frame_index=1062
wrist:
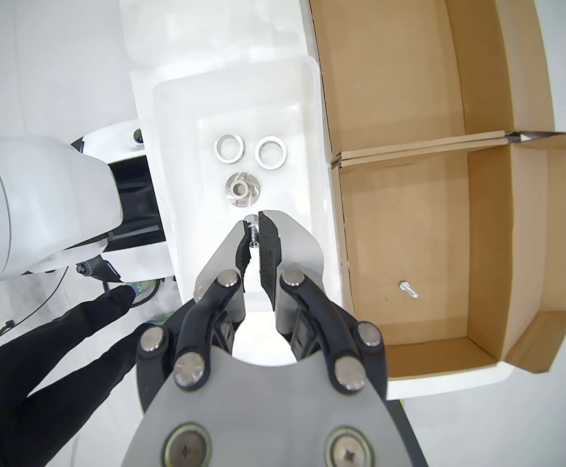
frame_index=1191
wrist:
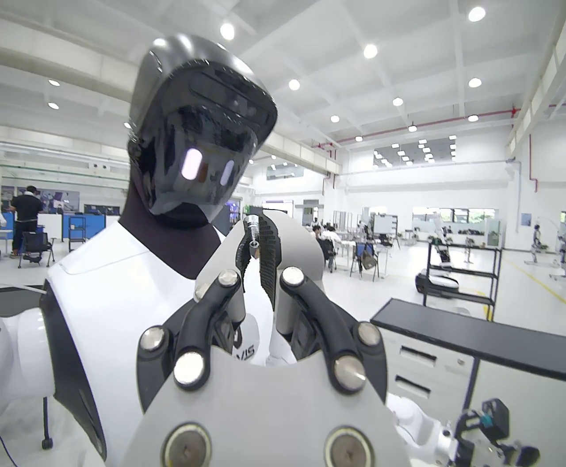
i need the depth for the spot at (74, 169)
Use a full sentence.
By my estimate, the spot at (74, 169) is 587.4 cm from the camera.
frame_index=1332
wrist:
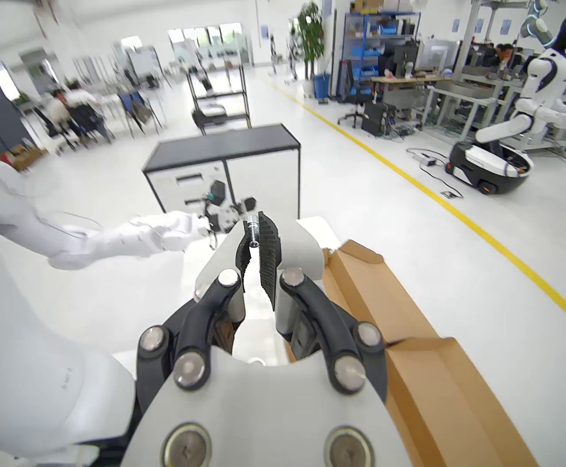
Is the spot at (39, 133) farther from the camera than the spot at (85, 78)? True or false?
false
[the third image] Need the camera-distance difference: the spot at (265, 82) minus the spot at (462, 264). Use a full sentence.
The front-to-back separation from the spot at (462, 264) back to the spot at (265, 82) is 399.3 cm.
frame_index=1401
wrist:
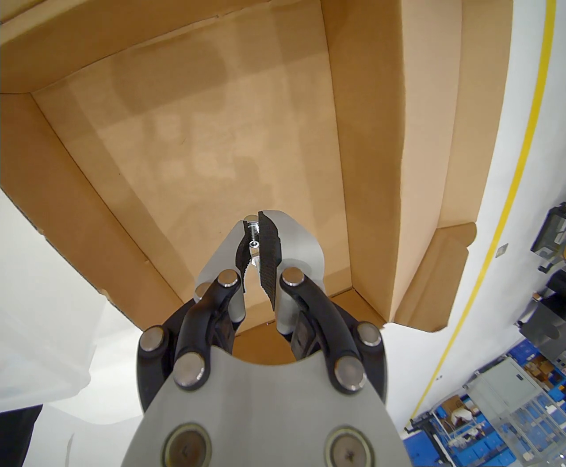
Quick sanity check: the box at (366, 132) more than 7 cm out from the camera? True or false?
true
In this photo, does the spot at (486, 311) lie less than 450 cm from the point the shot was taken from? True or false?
true
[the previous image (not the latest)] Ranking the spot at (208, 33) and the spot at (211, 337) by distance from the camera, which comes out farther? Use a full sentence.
Seen from the camera, of the spot at (208, 33) and the spot at (211, 337) the further one is the spot at (208, 33).
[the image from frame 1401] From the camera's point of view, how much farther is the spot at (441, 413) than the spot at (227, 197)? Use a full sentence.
Behind the spot at (227, 197), at a greater camera distance, sits the spot at (441, 413), by 442.3 cm.
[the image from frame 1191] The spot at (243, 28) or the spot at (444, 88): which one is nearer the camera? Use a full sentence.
Checking the spot at (243, 28) against the spot at (444, 88), the one with less depth is the spot at (243, 28).
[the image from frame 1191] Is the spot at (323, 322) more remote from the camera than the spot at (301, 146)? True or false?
false
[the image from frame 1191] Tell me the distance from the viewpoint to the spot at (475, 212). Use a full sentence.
In camera coordinates, the spot at (475, 212) has a depth of 526.1 cm.
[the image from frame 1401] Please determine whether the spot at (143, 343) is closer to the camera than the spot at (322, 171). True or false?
true
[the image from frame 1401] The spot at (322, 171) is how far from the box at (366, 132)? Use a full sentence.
A string stretched from the box at (366, 132) to the spot at (322, 171) would measure 5.2 cm.
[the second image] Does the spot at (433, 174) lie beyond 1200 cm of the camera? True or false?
false
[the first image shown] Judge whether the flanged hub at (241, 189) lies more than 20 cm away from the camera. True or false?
true
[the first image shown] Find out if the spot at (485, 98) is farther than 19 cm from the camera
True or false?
true
